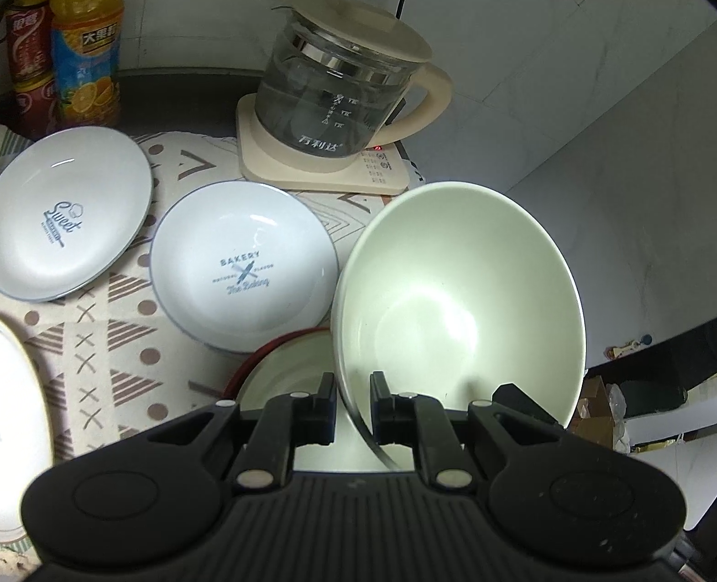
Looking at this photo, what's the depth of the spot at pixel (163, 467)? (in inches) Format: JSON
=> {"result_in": 2.2}
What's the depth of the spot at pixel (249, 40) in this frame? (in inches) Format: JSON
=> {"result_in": 12.8}
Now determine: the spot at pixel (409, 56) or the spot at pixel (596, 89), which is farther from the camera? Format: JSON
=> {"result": "spot at pixel (596, 89)"}
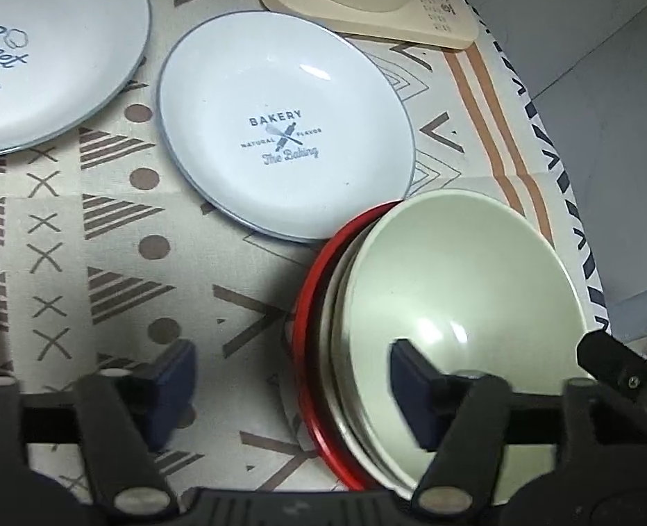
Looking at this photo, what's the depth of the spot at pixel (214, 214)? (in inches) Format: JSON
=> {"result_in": 11.6}
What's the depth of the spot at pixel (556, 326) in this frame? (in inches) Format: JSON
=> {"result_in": 10.4}
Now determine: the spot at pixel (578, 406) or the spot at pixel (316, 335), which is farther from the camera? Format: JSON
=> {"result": "spot at pixel (316, 335)"}
